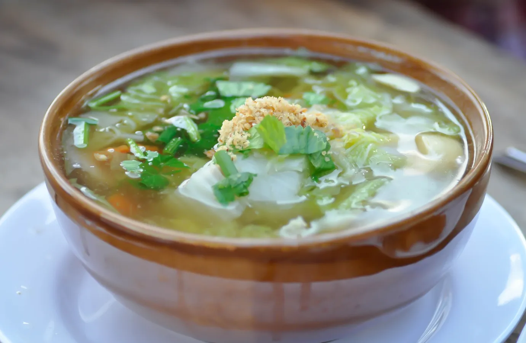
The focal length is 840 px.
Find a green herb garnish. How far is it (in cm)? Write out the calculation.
Position in the image: (152, 169)
Edge pixels: (120, 165), (188, 167)
Apparent size = sqrt((188 - 120)^2 + (167 - 165)^2) = 68 px
True size ≈ 2.8 cm
Distance from the camera = focal length * true size / apparent size = 840 * 2.8 / 68 = 34.6 cm
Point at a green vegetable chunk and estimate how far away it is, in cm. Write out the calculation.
Position in the image: (242, 88)
Edge pixels: (217, 88), (269, 90)
Apparent size = sqrt((269 - 217)^2 + (90 - 88)^2) = 52 px
True size ≈ 2.5 cm
Distance from the camera = focal length * true size / apparent size = 840 * 2.5 / 52 = 40.4 cm
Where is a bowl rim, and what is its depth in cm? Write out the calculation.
Position in the image: (253, 243)
Edge pixels: (41, 161), (489, 148)
Apparent size = sqrt((489 - 41)^2 + (161 - 148)^2) = 448 px
True size ≈ 15.5 cm
Distance from the camera = focal length * true size / apparent size = 840 * 15.5 / 448 = 29.1 cm
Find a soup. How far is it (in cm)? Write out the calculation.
Position in the image: (264, 145)
Edge pixels: (65, 148), (466, 145)
Apparent size = sqrt((466 - 65)^2 + (148 - 145)^2) = 401 px
True size ≈ 16.6 cm
Distance from the camera = focal length * true size / apparent size = 840 * 16.6 / 401 = 34.8 cm
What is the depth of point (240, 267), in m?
0.271
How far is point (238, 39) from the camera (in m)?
0.427
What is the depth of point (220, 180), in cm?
32.5
